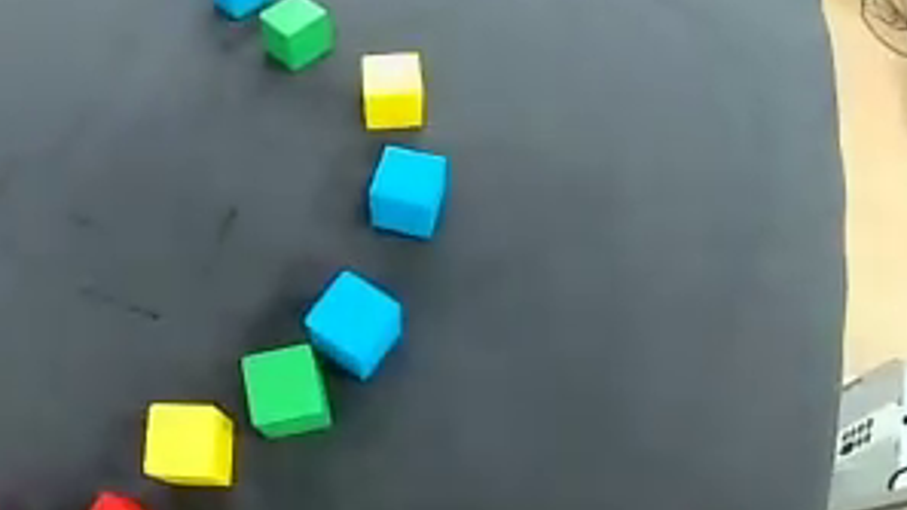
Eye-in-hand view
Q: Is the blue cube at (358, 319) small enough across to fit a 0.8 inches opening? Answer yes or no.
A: no
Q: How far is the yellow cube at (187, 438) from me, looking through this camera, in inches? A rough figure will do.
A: about 10 inches
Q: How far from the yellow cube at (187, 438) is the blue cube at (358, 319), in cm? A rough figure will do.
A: about 9 centimeters
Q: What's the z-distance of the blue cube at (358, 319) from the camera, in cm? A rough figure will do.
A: about 27 centimeters
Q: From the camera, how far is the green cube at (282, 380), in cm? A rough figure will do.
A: about 26 centimeters
